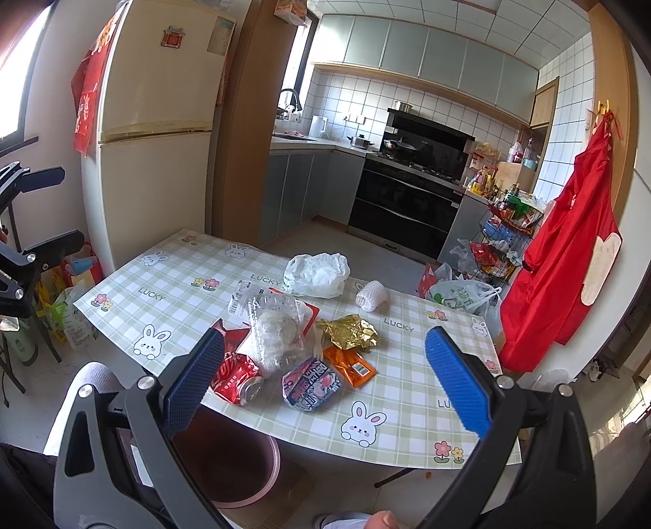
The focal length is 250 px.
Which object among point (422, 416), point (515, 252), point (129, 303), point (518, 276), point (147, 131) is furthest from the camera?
point (515, 252)

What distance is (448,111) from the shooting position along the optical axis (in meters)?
2.02

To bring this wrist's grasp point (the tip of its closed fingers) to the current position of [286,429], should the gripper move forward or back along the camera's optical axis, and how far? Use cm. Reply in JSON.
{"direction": "forward", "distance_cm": 24.1}

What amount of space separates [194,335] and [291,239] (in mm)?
1585

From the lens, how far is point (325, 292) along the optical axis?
0.68m

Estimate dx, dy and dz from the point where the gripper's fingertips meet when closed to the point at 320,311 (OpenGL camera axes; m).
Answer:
(-0.015, -0.102, -0.543)

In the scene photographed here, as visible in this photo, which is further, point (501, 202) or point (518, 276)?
point (501, 202)

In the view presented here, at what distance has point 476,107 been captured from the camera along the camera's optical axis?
178.4 centimetres

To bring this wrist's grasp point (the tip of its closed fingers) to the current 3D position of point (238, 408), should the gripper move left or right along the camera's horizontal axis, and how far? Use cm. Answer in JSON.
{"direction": "left", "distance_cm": 16.1}

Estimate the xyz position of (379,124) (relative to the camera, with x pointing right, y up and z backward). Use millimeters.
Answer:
(576, 1466, -2378)

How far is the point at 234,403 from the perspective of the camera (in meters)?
0.37

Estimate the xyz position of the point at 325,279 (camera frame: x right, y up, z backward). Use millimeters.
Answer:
(-2, -51, -683)

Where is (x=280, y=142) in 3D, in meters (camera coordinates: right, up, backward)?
(-0.264, 0.692, -1.338)

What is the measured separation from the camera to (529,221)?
1.18 metres

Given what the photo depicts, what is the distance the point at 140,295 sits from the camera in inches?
21.13

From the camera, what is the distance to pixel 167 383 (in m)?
0.07

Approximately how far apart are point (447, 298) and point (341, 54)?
2.43 meters

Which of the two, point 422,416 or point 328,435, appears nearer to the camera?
point 328,435

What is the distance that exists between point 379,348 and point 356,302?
16.5 centimetres

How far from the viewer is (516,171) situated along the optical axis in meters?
1.42

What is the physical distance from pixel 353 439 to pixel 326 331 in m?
0.27

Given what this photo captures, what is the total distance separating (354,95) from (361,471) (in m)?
3.08

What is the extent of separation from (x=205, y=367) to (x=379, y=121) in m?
2.81

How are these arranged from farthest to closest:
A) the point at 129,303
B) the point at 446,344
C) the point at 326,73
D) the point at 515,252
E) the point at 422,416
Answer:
the point at 326,73
the point at 515,252
the point at 129,303
the point at 422,416
the point at 446,344

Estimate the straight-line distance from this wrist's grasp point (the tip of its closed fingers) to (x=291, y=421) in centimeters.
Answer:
36.9

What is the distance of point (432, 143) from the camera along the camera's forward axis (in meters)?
2.14

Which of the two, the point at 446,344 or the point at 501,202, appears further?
the point at 501,202
